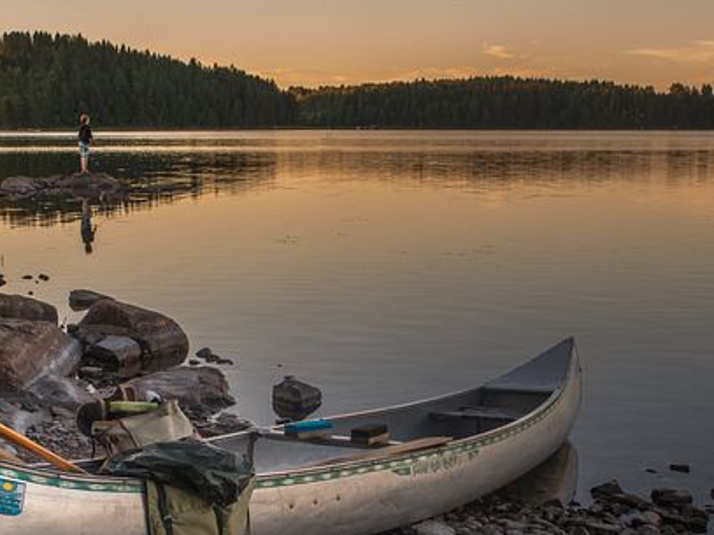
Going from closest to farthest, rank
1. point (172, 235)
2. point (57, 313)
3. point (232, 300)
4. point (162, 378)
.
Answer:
point (162, 378)
point (57, 313)
point (232, 300)
point (172, 235)

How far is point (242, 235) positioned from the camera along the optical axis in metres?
38.5

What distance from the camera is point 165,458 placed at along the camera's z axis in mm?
8079

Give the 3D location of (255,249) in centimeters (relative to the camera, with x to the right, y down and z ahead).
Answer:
(-341, -59, 3456)

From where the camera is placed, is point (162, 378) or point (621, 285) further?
point (621, 285)

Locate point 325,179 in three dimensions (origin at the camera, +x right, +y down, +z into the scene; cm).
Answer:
(-222, -609, 7201)

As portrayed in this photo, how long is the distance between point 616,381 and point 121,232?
2472cm

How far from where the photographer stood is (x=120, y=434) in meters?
9.04

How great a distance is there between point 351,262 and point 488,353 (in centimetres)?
1220

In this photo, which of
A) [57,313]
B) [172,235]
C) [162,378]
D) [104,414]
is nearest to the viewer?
[104,414]

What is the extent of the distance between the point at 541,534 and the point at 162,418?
4.14 metres

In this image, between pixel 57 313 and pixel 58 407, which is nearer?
pixel 58 407

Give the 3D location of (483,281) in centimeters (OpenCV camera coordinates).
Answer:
(347, 39, 2890)

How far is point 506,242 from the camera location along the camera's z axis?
3688 cm

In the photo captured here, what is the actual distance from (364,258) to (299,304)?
26.7 feet

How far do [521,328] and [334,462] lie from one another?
13129mm

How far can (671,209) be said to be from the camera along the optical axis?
49800mm

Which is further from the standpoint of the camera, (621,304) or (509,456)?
(621,304)

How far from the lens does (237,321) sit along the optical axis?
22609 mm

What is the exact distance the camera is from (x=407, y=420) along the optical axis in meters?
12.8

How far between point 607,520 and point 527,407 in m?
2.32

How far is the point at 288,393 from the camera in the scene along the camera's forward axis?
1584 centimetres

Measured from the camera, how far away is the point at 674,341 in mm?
21171
